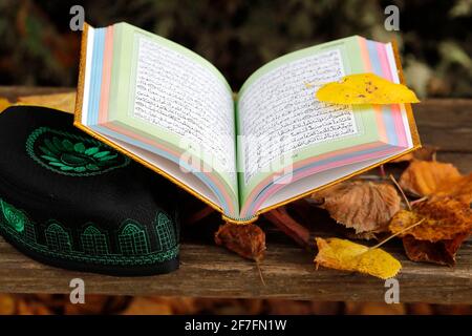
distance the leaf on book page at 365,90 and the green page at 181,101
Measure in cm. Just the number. 12.6
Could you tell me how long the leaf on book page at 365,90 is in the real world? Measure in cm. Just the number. 6.7
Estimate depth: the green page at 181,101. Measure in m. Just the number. 0.758
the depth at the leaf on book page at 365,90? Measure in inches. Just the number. 29.8
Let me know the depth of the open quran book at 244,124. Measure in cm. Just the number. 80.0
